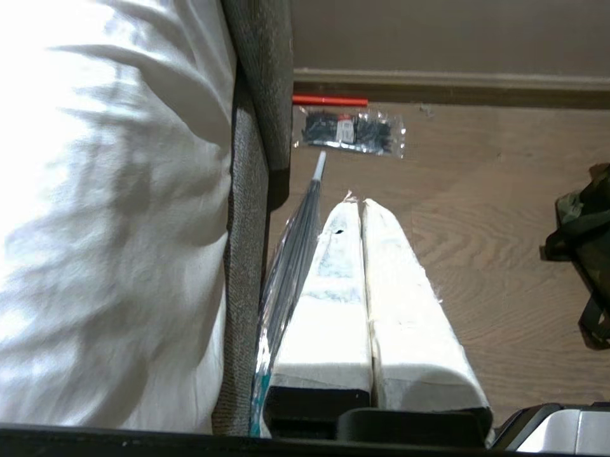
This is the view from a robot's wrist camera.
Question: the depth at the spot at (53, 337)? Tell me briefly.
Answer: Roughly 6.6 in.

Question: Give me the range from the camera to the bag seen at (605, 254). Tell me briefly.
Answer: About 25.5 in.

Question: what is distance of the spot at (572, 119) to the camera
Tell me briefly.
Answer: That's 33.4 in.

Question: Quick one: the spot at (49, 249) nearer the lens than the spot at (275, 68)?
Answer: Yes.

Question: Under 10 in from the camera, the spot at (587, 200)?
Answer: No.

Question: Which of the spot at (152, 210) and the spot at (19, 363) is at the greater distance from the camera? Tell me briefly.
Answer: I'd go with the spot at (152, 210).

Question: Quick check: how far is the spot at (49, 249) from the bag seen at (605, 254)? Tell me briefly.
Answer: I get 30.0 in.

